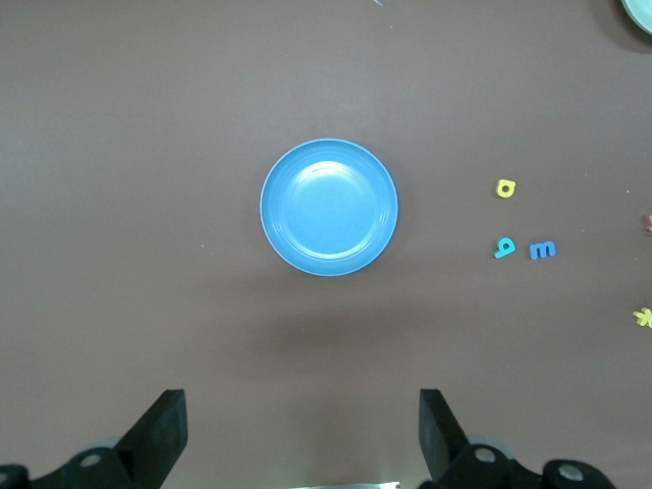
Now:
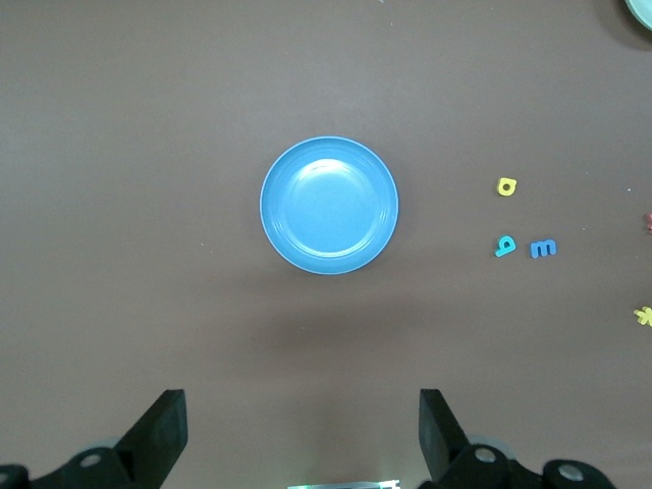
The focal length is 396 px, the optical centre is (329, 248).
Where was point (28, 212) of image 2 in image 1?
[29, 214]
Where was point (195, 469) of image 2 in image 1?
[195, 470]
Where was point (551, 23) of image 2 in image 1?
[550, 26]
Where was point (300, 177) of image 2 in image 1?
[300, 179]
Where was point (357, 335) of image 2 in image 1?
[357, 336]
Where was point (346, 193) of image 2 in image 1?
[346, 194]
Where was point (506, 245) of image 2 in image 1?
[506, 246]
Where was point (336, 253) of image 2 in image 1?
[336, 254]
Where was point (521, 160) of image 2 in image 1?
[520, 162]
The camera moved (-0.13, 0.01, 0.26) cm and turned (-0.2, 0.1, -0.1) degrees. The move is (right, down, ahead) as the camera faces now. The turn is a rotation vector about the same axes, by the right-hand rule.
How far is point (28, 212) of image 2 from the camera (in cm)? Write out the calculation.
Same point in image 1: (29, 214)
Lens distortion: small
Corrected for the turn = (29, 214) rotated by (0.2, -0.1, 0.1) degrees = (28, 212)
Parallax in x = 28 - 28 = 0 px, too small to triangulate
Estimated depth ≈ 59.7 cm
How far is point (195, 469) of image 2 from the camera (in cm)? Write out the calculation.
Same point in image 1: (195, 470)
Lens distortion: small
Corrected for the turn = (195, 470) rotated by (0.2, -0.1, 0.1) degrees = (194, 468)
Parallax in x = 194 - 195 = -1 px, too small to triangulate
Estimated depth ≈ 67.5 cm
